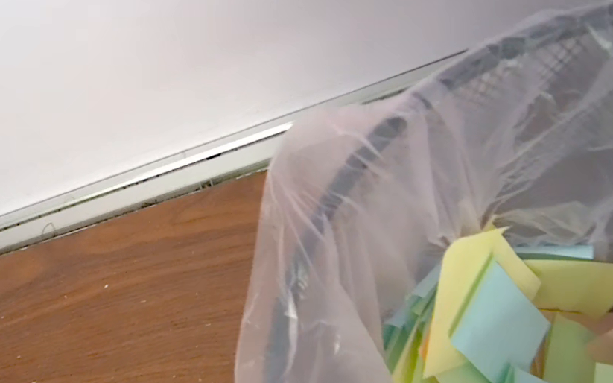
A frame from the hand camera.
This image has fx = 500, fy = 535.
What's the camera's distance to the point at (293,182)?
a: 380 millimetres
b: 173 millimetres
b
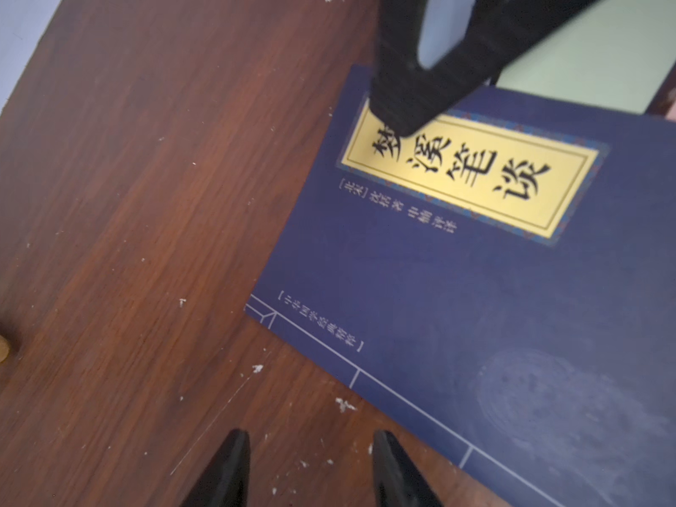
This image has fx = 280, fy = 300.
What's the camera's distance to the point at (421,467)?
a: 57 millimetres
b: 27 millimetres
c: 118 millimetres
c
